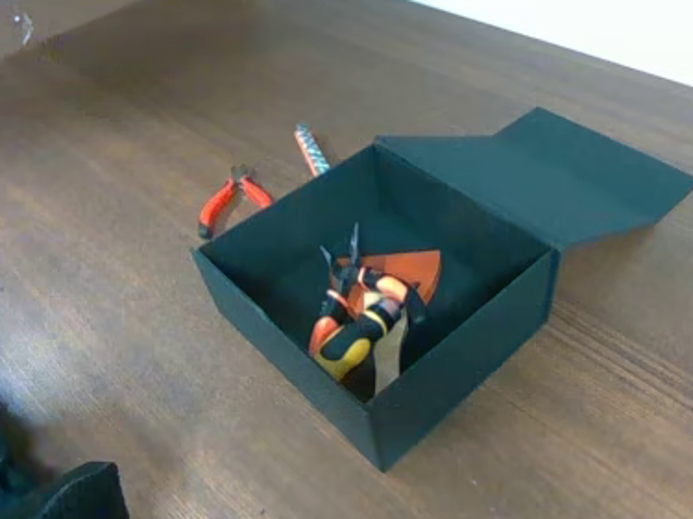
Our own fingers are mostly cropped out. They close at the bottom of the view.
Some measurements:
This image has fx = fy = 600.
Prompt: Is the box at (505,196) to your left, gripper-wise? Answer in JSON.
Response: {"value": false}

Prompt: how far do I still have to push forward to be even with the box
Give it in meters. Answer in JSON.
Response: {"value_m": 0.394}

